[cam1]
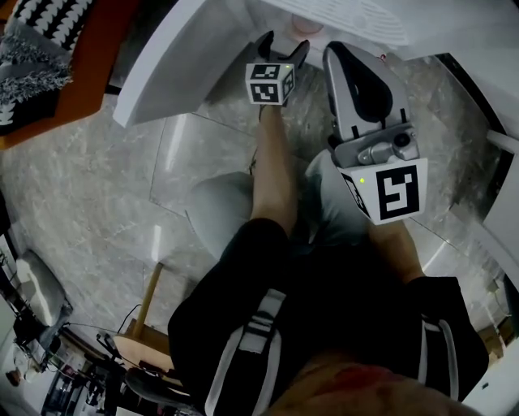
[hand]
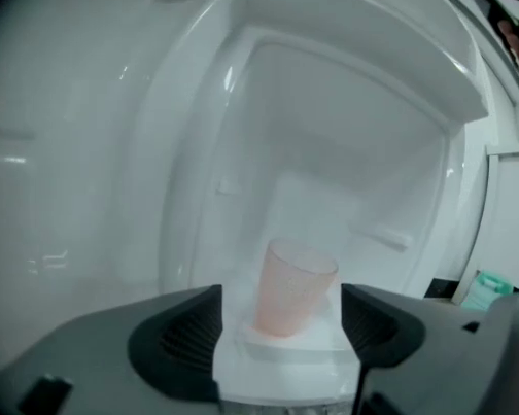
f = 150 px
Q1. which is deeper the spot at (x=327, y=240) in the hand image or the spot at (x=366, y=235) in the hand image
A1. the spot at (x=327, y=240) in the hand image

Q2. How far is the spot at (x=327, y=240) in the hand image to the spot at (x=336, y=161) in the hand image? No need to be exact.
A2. approx. 151 millimetres

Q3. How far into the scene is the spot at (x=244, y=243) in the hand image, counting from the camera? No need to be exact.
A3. approx. 292 millimetres

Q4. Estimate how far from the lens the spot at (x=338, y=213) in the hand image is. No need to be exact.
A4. approx. 264 millimetres

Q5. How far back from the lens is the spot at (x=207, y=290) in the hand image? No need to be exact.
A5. approx. 78 millimetres

